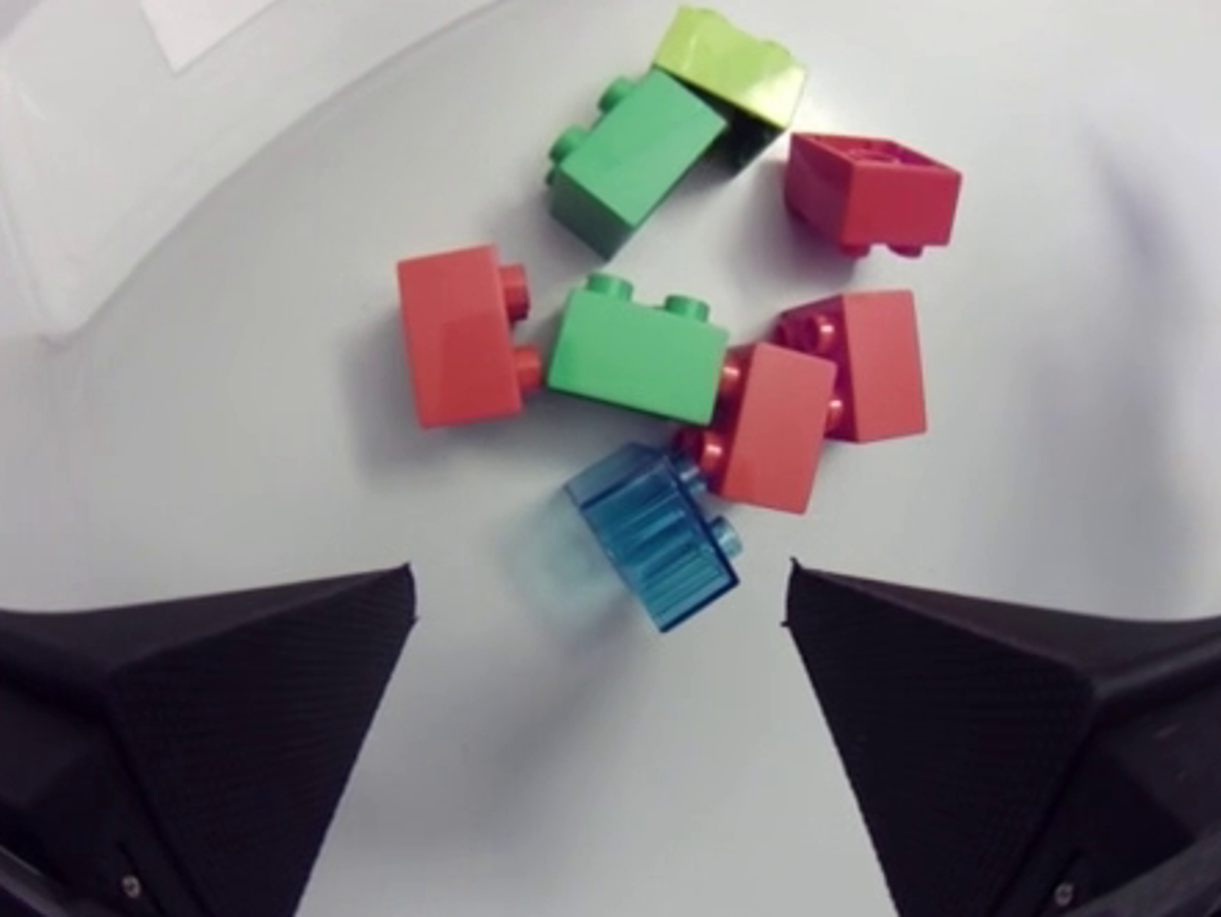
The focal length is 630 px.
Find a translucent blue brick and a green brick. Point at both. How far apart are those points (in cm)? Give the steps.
Translucent blue brick: at (669, 548), depth ≈ 11.9 cm
Green brick: at (633, 354), depth ≈ 11.5 cm
Offset across the image ≈ 3.8 cm
Depth offset = 11.9 − 11.5 = 0.4 cm
Total distance = √(offset across the image² + depth offset²) = √(3.8² + 0.4²) = 3.8 cm
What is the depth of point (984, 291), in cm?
15.9
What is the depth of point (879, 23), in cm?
15.1
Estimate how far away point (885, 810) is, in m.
0.066
